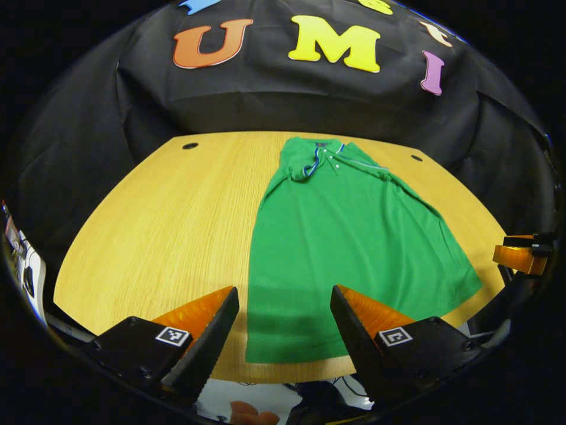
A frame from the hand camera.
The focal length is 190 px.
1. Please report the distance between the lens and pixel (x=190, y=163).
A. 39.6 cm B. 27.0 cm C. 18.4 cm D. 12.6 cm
A.
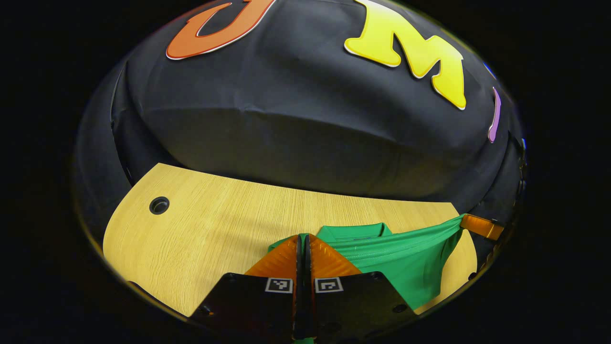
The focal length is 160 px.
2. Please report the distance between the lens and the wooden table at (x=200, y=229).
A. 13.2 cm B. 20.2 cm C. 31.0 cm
B.
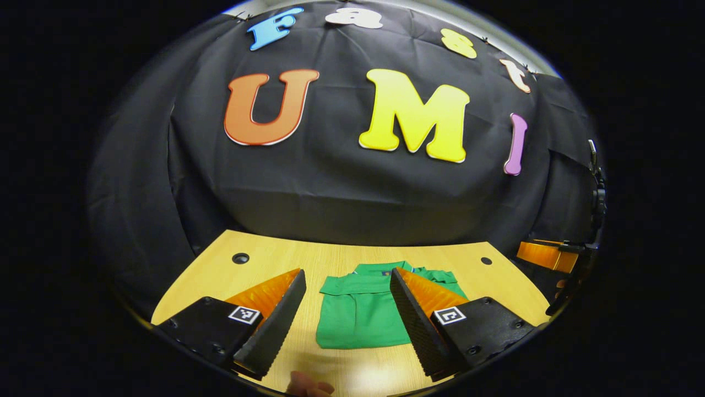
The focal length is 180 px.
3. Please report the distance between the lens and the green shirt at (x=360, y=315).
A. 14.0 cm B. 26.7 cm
B.
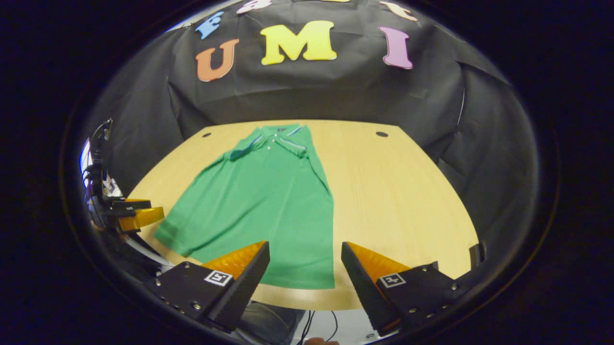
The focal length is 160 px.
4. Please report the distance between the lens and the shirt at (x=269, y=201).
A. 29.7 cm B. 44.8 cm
A.
